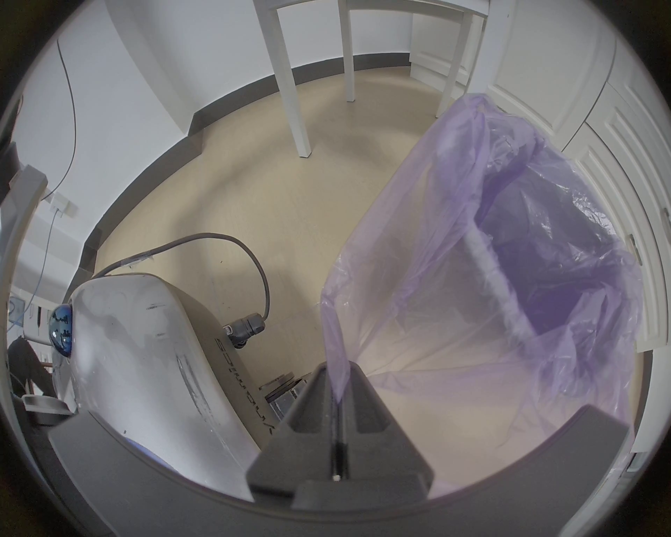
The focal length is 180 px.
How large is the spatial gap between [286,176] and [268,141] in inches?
8.06

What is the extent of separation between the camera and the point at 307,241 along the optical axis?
34.5 cm

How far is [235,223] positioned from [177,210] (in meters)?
0.281

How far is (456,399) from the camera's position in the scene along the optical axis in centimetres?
21.5

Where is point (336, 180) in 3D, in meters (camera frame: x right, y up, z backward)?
(0.003, 0.202, -0.390)

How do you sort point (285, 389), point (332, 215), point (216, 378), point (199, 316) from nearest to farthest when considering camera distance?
point (216, 378)
point (199, 316)
point (285, 389)
point (332, 215)

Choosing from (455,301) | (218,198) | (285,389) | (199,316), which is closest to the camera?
(199,316)

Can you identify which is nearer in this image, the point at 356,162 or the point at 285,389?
the point at 285,389

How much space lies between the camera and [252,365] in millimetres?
281

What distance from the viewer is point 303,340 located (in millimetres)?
287

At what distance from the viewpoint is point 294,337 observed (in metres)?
0.290

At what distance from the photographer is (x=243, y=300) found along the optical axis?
1.051 ft

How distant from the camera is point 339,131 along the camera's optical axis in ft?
1.507

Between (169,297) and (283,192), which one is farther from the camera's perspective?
(283,192)

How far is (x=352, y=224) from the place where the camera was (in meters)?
0.348

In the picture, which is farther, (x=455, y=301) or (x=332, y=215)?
(x=332, y=215)

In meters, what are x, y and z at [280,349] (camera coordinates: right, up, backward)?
(-0.093, -0.137, -0.285)

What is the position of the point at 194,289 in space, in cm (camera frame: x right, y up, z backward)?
(-31.7, -4.6, -34.2)

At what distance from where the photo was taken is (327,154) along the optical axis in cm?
42.6

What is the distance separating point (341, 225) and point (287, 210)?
4.89 inches

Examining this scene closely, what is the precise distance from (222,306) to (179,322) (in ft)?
0.902

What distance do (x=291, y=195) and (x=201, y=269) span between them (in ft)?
0.880

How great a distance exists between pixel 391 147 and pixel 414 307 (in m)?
0.412
